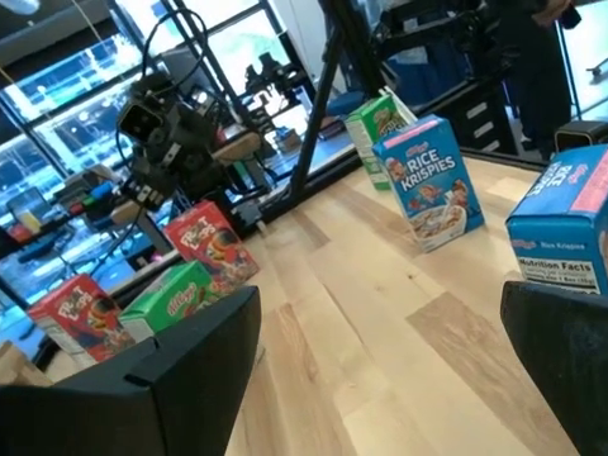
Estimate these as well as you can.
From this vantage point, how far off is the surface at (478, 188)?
20.0 inches
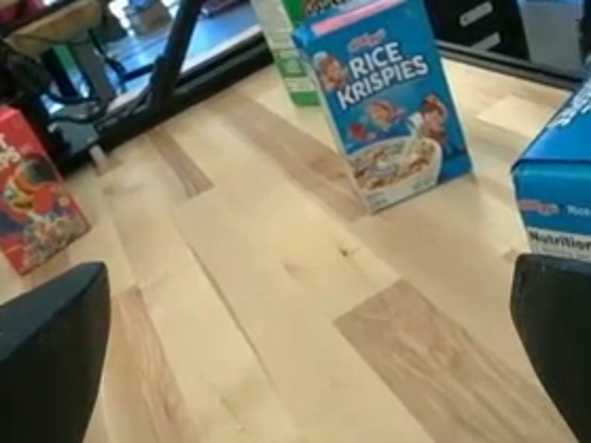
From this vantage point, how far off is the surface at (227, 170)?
23.8 inches
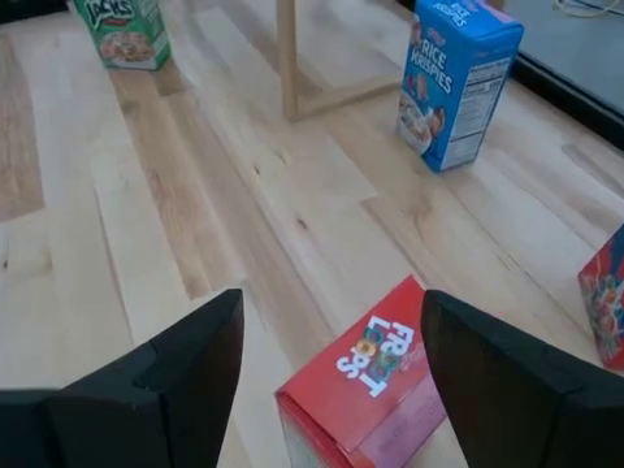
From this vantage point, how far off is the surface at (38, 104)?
18.2 inches
